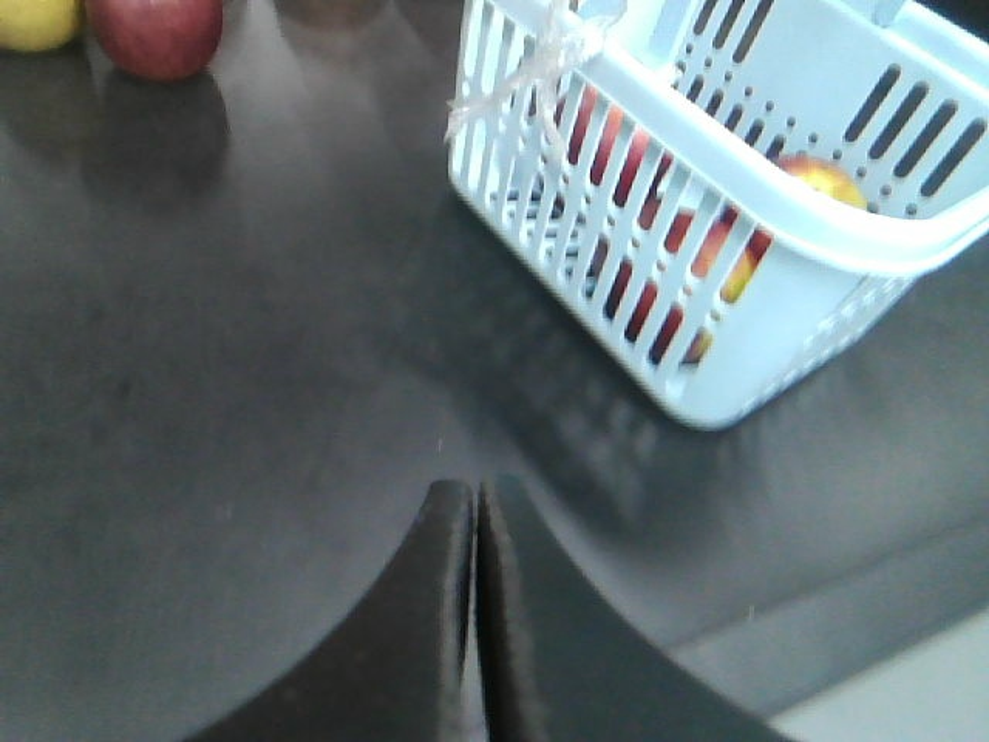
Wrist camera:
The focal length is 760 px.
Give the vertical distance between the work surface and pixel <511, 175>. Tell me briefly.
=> Its height is 5.4 centimetres.
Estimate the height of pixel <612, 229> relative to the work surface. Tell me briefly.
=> It's 7.4 centimetres up.
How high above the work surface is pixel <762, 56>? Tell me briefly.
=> It's 10.0 centimetres up.
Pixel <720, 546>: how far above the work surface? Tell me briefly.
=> It's 0.0 centimetres up.
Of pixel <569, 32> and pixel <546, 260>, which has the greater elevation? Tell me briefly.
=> Pixel <569, 32> is higher.
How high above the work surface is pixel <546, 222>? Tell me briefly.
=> It's 4.8 centimetres up.
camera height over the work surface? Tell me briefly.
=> The camera is at 29.3 centimetres.
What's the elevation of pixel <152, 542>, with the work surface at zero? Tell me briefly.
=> Its height is 0.0 centimetres.
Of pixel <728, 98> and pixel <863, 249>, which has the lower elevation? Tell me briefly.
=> Pixel <728, 98> is lower.
